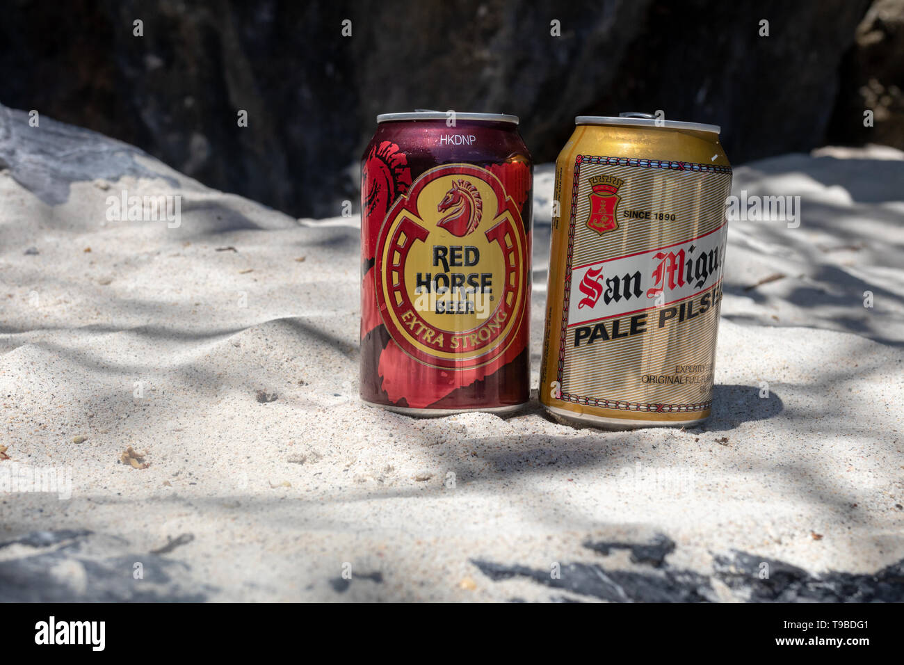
Does the gold beer can at (635, 273) measure wider than 0.12 m across?
No

The red horse beer can at (445, 263): how wide?
0.06 m

Which object is physically larger, the can bottom rim at (615, 423) or the gold beer can at (635, 273)?
The gold beer can

Compute the depth of the can bottom rim at (615, 423) in camera coordinates.
0.49 m

In the real world, how long is the silver can lid at (446, 116)?
0.05 m

Before I go further, how long is the red horse beer can at (445, 263)?
0.12 m

